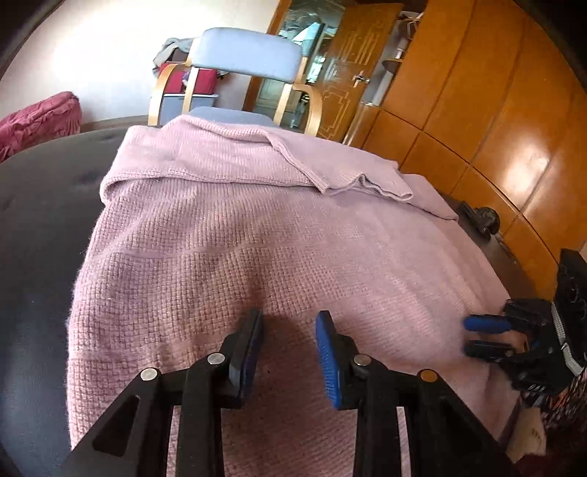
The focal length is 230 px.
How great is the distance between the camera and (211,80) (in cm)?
134.5

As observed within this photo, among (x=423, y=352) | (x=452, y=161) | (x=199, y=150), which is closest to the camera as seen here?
(x=423, y=352)

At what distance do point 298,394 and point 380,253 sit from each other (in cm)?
14.1

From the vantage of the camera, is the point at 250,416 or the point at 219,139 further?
the point at 219,139

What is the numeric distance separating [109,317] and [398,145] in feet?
5.309

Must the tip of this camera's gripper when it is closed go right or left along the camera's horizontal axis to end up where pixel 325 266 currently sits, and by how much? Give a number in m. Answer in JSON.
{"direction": "right", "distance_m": 0.026}

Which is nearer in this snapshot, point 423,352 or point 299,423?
point 299,423

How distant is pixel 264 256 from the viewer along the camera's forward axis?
0.153 meters

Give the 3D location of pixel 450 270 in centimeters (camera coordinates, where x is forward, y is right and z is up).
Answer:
(21.2, 18.5, -1.6)

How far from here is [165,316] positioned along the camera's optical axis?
10.4 cm

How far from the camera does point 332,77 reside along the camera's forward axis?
6.459 ft

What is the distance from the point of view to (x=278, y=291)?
0.455 ft

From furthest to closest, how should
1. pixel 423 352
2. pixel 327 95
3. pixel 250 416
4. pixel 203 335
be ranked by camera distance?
pixel 327 95, pixel 423 352, pixel 203 335, pixel 250 416

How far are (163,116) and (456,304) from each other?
2146 mm

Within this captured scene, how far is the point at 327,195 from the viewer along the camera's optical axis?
231mm

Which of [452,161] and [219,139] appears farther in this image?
[452,161]

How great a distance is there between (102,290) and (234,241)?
96mm

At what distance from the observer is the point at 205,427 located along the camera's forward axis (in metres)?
0.045

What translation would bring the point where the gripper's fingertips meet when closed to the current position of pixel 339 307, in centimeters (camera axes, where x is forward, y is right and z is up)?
(1.2, 3.2, 0.1)

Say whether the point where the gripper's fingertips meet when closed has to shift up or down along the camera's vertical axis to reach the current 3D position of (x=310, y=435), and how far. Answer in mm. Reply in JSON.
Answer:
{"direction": "down", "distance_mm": 53}

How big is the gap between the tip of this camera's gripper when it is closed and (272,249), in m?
0.050

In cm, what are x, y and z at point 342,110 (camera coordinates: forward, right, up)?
(193.5, 54.3, 149.5)

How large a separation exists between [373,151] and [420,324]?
63.75 inches

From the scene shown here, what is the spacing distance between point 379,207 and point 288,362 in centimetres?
21.0

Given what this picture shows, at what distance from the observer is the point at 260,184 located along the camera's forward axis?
0.698 ft

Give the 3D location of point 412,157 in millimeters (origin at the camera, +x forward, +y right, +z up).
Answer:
(1178, 780, 624)

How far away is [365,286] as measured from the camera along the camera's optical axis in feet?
0.526
